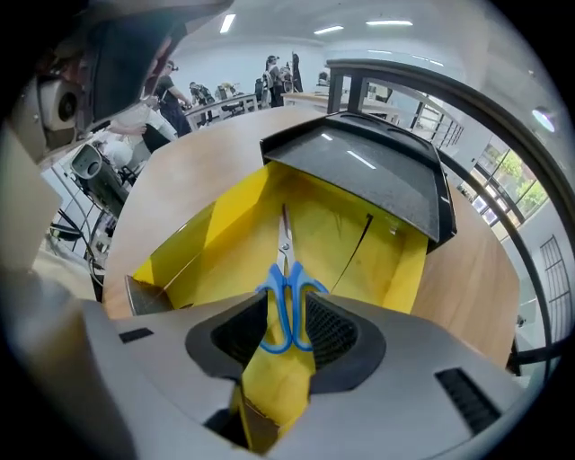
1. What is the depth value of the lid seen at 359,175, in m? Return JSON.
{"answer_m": 0.119}
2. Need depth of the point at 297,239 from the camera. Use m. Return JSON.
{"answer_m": 0.149}
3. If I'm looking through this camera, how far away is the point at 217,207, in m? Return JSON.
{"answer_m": 0.135}
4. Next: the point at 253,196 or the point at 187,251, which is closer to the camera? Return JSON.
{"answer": "point at 187,251"}
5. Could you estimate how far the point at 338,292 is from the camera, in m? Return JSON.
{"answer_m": 0.115}
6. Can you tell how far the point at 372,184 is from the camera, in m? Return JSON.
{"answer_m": 0.112}
